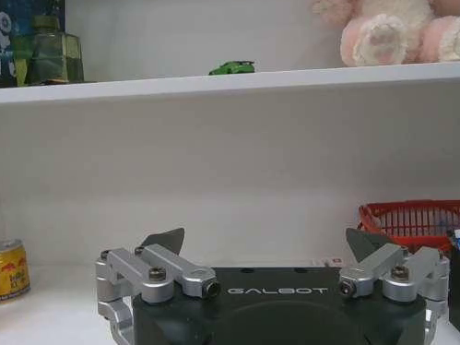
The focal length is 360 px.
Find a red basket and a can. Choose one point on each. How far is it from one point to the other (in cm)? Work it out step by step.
Red basket: pixel (449, 215), depth: about 65.7 cm
Can: pixel (5, 268), depth: about 59.2 cm
Offset in the image plane: about 77.0 cm
Depth offset = 65.7 - 59.2 = 6.5 cm
Straight-line distance = sqrt(offset in the image plane^2 + depth offset^2) = sqrt(77.0^2 + 6.5^2) = 77.3 cm
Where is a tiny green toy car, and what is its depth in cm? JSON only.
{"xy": [232, 66], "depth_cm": 49.3}
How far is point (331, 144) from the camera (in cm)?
66.9
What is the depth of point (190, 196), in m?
0.702
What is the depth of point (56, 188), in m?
0.720
